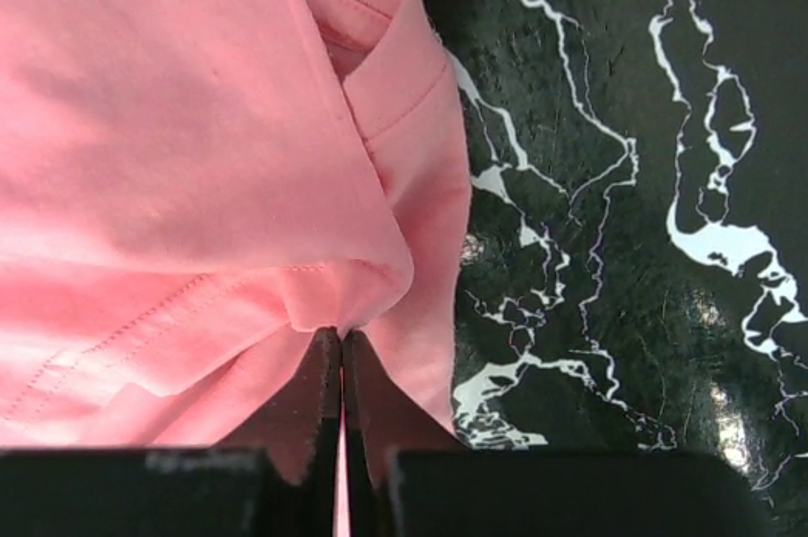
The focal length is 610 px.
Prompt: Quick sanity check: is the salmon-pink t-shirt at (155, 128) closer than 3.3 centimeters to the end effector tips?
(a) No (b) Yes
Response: a

